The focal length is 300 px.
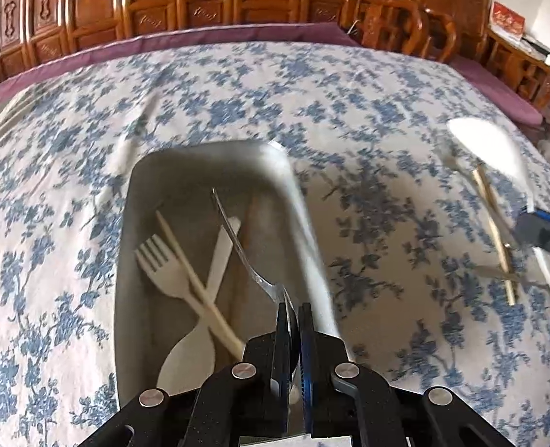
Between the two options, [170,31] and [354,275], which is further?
[170,31]

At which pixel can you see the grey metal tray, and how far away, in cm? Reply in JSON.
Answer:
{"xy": [197, 150], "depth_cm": 23.4}

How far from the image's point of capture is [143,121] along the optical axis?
1.115 feet

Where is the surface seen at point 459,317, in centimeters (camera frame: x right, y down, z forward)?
(15.4, 7.8, 20.6)

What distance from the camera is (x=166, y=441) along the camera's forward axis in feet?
0.18

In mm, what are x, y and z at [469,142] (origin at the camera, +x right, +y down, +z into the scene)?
(107, -47, 136)

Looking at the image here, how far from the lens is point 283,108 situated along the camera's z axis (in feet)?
1.22

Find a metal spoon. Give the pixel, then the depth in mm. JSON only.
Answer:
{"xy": [242, 247], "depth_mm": 235}

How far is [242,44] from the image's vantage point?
527 mm

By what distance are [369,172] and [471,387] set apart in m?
0.23

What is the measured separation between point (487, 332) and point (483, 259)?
80 millimetres

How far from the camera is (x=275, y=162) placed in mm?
240

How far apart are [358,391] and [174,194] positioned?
231 mm

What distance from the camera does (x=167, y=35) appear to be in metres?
0.89

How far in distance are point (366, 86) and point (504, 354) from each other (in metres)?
0.43

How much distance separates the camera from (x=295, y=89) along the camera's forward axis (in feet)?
1.34

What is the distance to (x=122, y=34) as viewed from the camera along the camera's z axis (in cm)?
91.3

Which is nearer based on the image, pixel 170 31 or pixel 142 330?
pixel 142 330

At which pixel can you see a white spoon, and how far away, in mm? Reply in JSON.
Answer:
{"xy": [188, 359], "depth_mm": 174}

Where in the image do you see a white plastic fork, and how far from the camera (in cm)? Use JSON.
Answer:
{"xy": [160, 261], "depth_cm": 20.2}

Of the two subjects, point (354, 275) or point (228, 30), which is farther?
point (228, 30)
